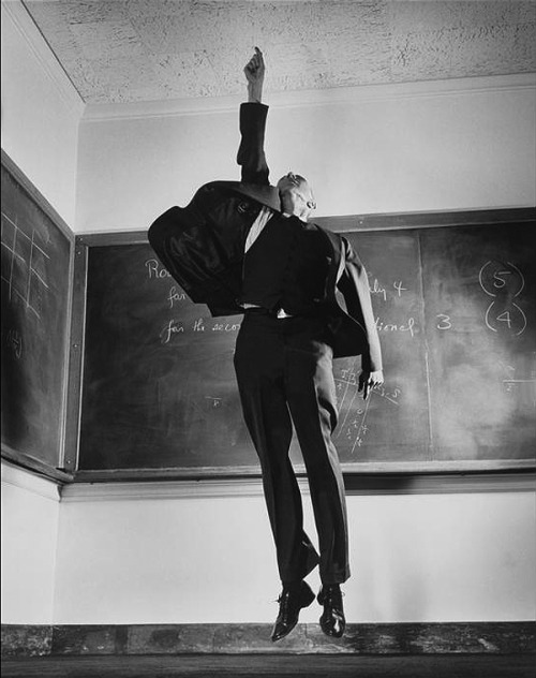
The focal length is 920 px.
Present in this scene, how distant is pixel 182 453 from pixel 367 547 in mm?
972

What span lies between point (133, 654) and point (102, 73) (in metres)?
2.82

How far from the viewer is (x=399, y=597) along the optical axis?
4133 mm

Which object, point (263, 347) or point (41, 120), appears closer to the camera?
point (263, 347)

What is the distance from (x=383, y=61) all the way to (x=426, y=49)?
218mm

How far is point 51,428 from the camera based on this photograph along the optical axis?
14.3 feet

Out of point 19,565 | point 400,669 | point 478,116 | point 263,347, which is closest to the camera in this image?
point 400,669

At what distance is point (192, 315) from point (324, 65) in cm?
141

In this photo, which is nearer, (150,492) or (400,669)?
(400,669)

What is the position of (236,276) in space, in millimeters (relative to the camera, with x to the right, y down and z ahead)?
(-120, -238, 3490)

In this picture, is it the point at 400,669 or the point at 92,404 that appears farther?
the point at 92,404

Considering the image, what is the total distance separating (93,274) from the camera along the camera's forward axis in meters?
4.70

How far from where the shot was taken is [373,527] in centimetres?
423

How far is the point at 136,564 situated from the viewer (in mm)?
4305

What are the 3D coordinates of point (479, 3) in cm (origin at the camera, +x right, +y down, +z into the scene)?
(96, -152, 417)

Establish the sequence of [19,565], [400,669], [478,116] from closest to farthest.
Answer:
[400,669], [19,565], [478,116]

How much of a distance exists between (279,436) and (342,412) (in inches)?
44.2

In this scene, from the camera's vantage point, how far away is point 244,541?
4281 mm

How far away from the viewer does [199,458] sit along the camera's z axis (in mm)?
4387

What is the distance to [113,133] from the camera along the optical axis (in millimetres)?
4875

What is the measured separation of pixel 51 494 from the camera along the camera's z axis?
432cm

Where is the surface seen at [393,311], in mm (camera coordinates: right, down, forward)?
(614, -133, 4488)

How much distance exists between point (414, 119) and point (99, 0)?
1.66 meters
